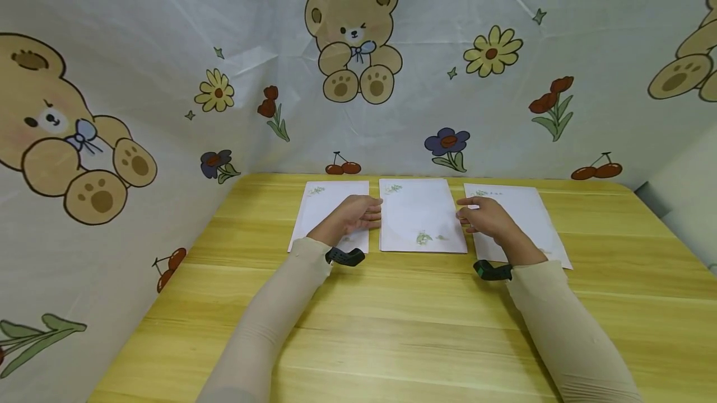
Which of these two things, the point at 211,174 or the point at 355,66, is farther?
the point at 211,174

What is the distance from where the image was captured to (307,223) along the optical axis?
0.602 meters

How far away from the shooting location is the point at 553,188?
2.107 feet

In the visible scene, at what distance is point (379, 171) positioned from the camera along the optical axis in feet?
2.330

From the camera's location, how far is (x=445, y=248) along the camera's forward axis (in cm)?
52.9

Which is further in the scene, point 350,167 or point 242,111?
point 350,167

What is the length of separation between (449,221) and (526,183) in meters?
0.256

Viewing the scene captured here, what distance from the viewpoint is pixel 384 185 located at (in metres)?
0.690

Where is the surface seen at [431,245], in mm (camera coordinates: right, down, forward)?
(155, 99, 536)

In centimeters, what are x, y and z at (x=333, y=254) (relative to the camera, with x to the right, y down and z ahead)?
(-3.8, 10.1, 45.2)

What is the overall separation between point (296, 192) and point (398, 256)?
12.93 inches

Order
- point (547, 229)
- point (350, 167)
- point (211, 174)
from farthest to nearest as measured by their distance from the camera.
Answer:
point (350, 167), point (211, 174), point (547, 229)

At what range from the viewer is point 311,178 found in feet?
2.402

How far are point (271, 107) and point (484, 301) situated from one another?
0.636 m

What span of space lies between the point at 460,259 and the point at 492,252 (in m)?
0.065

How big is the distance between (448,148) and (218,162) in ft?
1.795

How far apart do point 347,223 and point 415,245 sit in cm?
15.3

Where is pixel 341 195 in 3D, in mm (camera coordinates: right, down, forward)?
(-36, -17, 671)

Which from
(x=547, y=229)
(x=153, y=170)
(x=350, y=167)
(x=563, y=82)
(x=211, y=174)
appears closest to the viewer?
(x=153, y=170)

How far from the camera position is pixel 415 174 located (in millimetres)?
704

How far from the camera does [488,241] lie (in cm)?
53.5

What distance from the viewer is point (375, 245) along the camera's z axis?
548 mm

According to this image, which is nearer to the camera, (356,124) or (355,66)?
(355,66)
